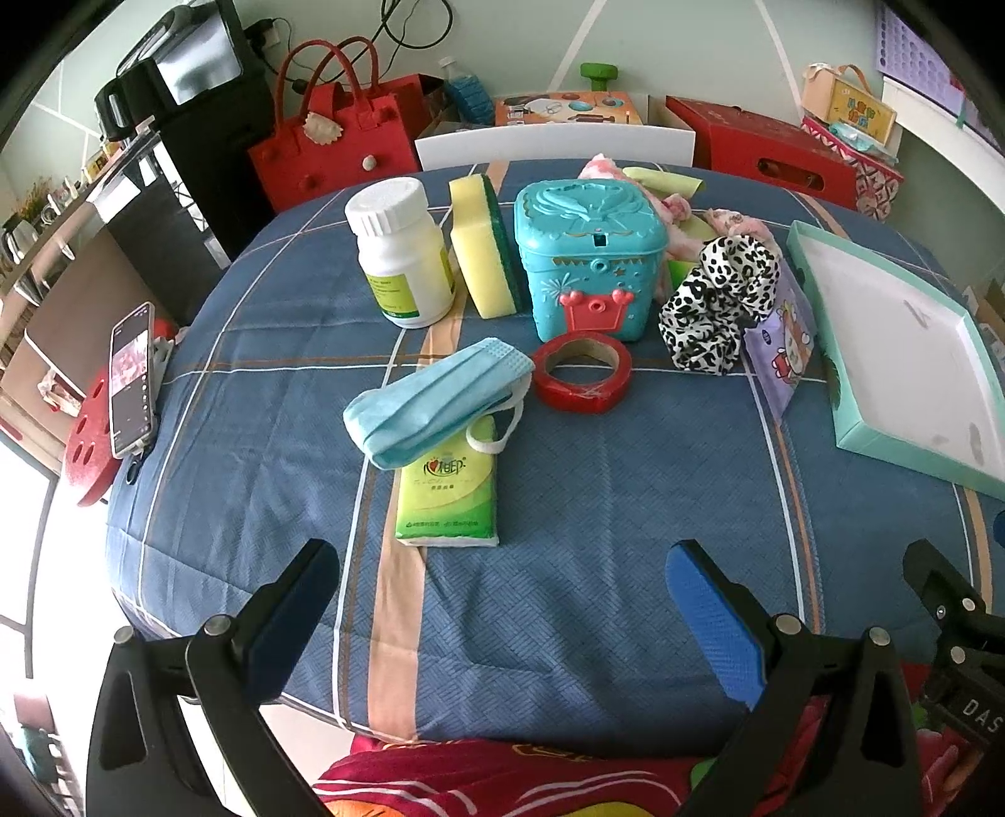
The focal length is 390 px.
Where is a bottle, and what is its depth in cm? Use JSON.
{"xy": [402, 253], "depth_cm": 21.4}
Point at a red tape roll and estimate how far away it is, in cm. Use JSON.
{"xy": [584, 398], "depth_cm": 19.9}
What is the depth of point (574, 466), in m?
0.20
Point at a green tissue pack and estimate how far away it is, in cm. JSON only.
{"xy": [448, 489], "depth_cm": 17.7}
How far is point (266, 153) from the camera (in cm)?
42.4
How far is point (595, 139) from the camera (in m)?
0.41
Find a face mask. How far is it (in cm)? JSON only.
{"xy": [406, 418], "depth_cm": 16.9}
